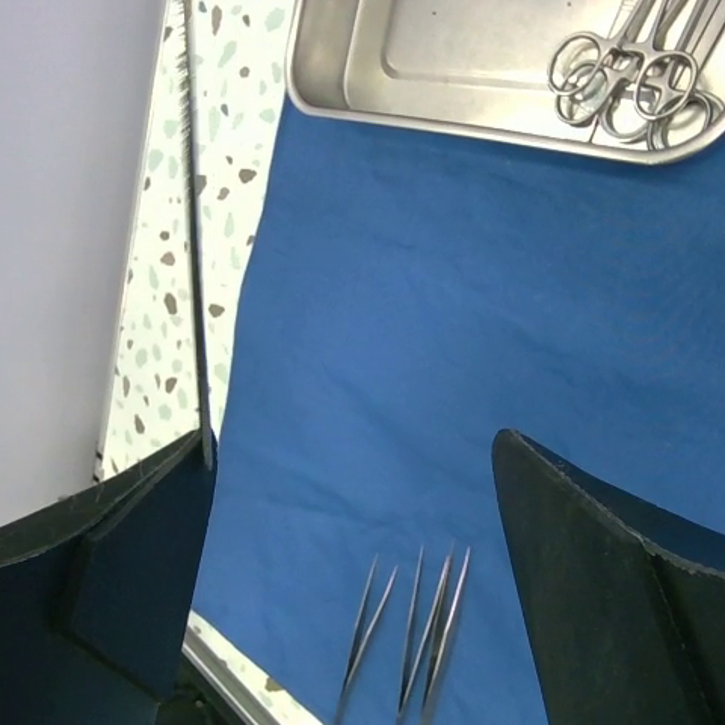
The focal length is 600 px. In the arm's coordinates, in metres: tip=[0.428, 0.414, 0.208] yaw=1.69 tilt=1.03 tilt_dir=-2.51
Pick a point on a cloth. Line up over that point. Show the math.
Cloth: at (449, 290)
Where the gripper would land: (591, 398)
Gap right in the picture ≈ -0.078 m
Gap up in the picture ≈ 0.057 m
Picture right, in the arm's axes = (cos(yaw), sin(yaw)) = (cos(1.69), sin(1.69)) = (-0.119, 0.993)
Picture up, in the arm's axes = (-sin(yaw), cos(yaw)) = (-0.993, -0.119)
Move = gap right × picture right + gap up × picture up = -0.078 × (-0.119, 0.993) + 0.057 × (-0.993, -0.119) = (-0.047, -0.084) m
Goal = tip + move = (0.428, 0.414) + (-0.047, -0.084) = (0.381, 0.330) m
Length of the move = √((-0.047)² + (-0.084)²) = 0.096 m
Lined up to begin with (within 0.02 m)? 0.096 ≥ 0.02, so no
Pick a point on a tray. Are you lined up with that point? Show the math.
Tray: at (449, 67)
Where the gripper would land: (591, 398)
Gap right in the picture ≈ -0.075 m
Gap up in the picture ≈ 0.179 m
Picture right, in the arm's axes = (cos(yaw), sin(yaw)) = (cos(1.69), sin(1.69)) = (-0.119, 0.993)
Picture up, in the arm's axes = (-sin(yaw), cos(yaw)) = (-0.993, -0.119)
Move = gap right × picture right + gap up × picture up = -0.075 × (-0.119, 0.993) + 0.179 × (-0.993, -0.119) = (-0.169, -0.096) m
Goal = tip + move = (0.428, 0.414) + (-0.169, -0.096) = (0.259, 0.318) m
Length of the move = √((-0.169)² + (-0.096)²) = 0.194 m
Lined up (within 0.02 m)? 0.194 ≥ 0.02, so no
